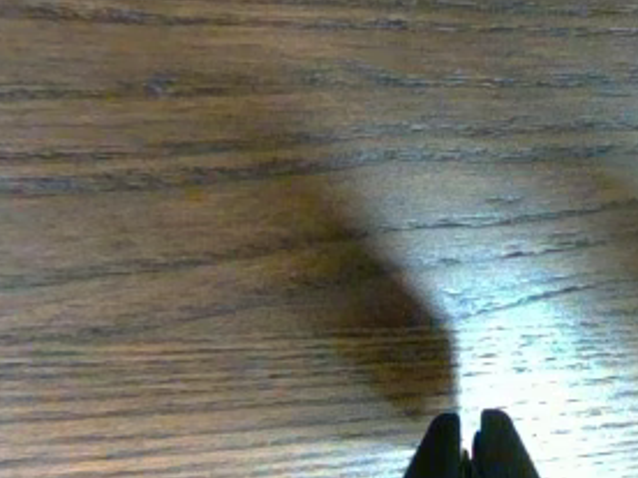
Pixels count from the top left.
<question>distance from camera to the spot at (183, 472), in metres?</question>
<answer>0.098 m.</answer>
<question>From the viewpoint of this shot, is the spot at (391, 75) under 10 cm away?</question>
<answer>Yes.</answer>
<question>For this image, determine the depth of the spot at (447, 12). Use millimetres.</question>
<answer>79 mm.</answer>
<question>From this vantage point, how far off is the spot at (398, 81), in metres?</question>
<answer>0.081 m.</answer>
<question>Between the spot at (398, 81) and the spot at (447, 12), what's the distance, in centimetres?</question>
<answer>0.9 cm.</answer>
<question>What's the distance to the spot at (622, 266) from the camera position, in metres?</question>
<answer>0.097 m.</answer>
